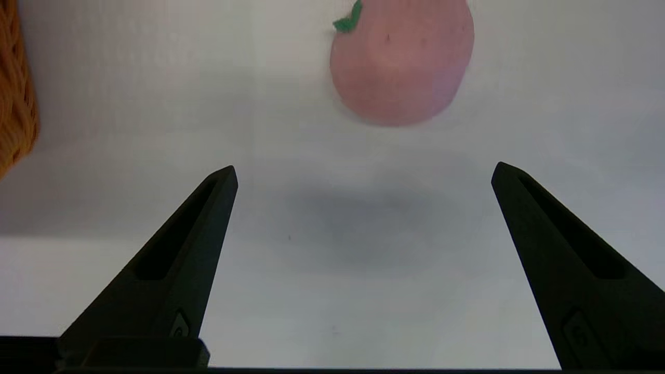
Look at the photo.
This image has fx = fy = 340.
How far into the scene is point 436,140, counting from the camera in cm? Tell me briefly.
About 21.3 cm.
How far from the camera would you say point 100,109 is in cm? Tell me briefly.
Maybe 19.2 cm.
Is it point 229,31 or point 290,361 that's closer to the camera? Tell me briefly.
Going with point 229,31.
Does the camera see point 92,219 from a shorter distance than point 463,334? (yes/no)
Yes
